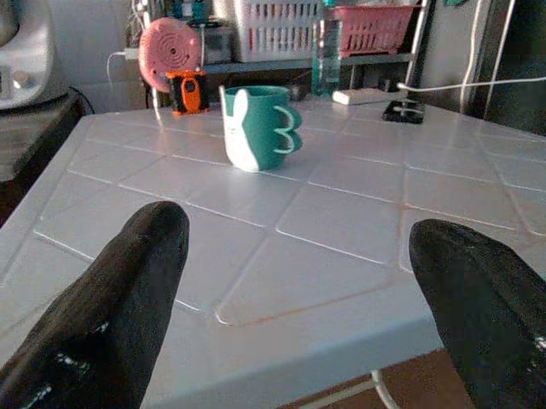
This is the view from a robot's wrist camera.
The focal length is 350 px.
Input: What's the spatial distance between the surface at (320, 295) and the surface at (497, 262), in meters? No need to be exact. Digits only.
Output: 0.17
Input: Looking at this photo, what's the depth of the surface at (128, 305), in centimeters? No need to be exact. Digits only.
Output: 6
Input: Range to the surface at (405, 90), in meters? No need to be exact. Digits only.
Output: 0.79
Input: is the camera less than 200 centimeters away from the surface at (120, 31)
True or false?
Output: True.
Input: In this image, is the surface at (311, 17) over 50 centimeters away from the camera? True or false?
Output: True.
